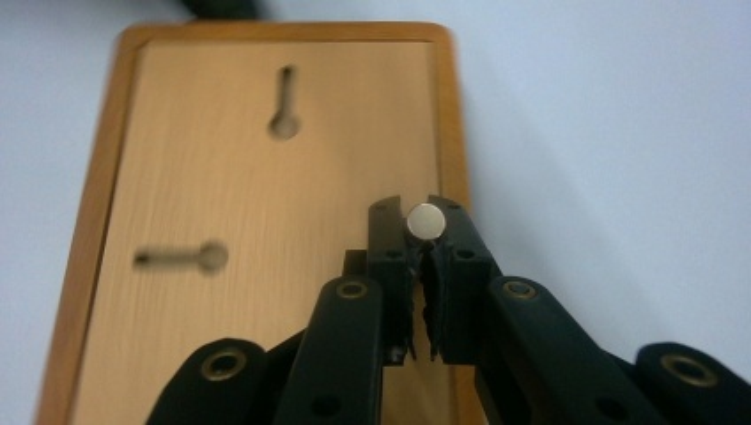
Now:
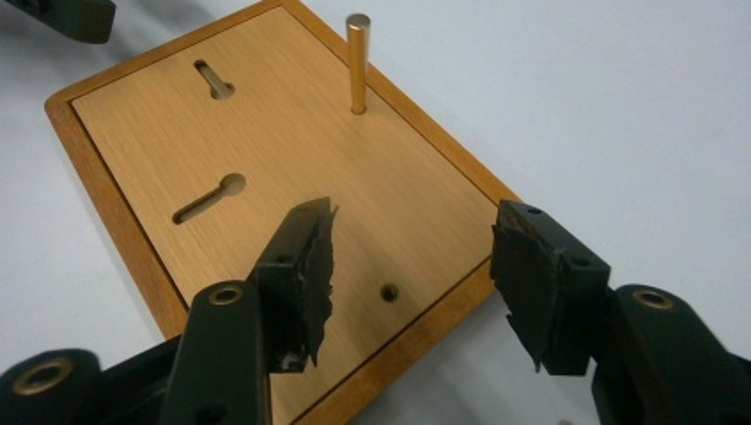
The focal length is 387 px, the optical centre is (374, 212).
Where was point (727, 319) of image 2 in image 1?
out of view
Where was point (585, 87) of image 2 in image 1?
[712, 228]
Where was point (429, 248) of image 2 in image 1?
out of view
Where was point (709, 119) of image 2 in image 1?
out of view
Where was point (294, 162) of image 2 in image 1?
hidden
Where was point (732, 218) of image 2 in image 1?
out of view
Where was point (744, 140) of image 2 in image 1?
out of view
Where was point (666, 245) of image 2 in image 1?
out of view
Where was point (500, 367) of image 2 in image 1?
out of view
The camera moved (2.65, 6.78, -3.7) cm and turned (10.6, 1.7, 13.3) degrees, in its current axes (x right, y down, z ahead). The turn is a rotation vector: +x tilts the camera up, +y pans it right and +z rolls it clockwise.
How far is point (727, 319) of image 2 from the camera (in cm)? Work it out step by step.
In image 1: out of view, so can't triangulate
Estimated depth: about 14.1 cm
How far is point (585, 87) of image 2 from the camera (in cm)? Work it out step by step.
In image 1: (712, 228)
Lens distortion: small
With the camera's turn undone = (712, 228) rotated by (-10.6, -1.7, -13.3) degrees = (697, 223)
Parallax in y = 223 - 87 = 136 px
Pixels from centre = 223 - 212 = 11 px
Depth = (focal length * move down - pixels from centre * move ahead) / parallax = (387 * 6.78 - 11 * (-3.7)) / 136 = (2623.86 - (-40.7)) / 136 = 2664.56 / 136 = 19.6 cm
